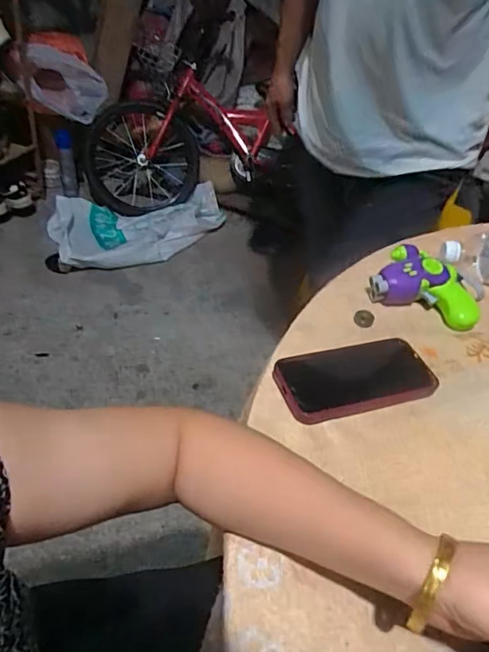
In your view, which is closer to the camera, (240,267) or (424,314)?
(424,314)

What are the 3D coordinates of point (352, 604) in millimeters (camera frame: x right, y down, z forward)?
(77, 200, 350)

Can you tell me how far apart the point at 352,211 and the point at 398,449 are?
151.3 centimetres

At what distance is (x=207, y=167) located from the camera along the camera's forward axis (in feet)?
6.444

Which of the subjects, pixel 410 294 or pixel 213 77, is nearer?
pixel 410 294

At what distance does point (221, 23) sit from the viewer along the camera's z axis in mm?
1704

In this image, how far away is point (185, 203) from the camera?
185.7cm

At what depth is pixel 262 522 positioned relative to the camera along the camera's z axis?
0.344 meters

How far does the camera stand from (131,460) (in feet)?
1.084

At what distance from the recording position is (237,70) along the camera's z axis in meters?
1.899

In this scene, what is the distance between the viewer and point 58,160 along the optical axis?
1.869m

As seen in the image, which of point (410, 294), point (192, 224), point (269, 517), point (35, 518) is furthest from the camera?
point (192, 224)

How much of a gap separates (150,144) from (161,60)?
12.71 inches

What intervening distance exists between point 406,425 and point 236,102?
6.233 ft

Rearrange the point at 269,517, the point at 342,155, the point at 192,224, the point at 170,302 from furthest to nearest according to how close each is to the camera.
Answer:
the point at 192,224, the point at 170,302, the point at 342,155, the point at 269,517

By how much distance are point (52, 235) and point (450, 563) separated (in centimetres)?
164.3

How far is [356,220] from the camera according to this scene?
1.855 m

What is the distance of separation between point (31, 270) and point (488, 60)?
1.386m

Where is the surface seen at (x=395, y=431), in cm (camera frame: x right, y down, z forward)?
(14.4, 10.0, 46.3)

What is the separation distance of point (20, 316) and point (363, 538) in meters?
1.391

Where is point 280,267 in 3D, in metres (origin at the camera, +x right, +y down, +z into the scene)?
(0.128, -0.209, 1.730)

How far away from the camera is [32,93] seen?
5.101 ft
